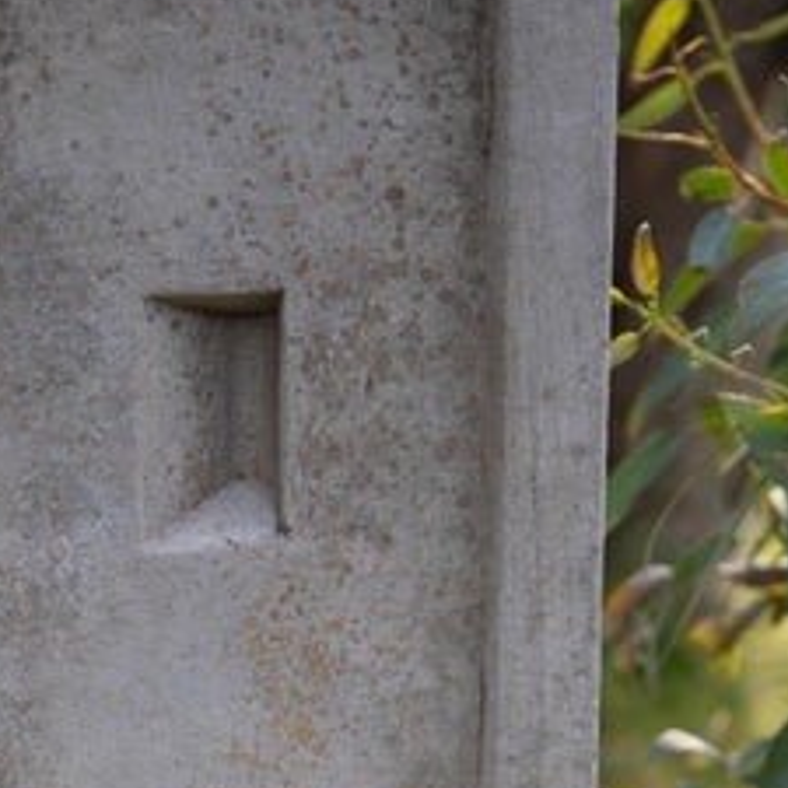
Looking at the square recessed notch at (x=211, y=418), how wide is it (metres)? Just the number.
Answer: 0.05
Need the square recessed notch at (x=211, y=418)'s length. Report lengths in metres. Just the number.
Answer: 0.10
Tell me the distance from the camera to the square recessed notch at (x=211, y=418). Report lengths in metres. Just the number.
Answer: 1.70
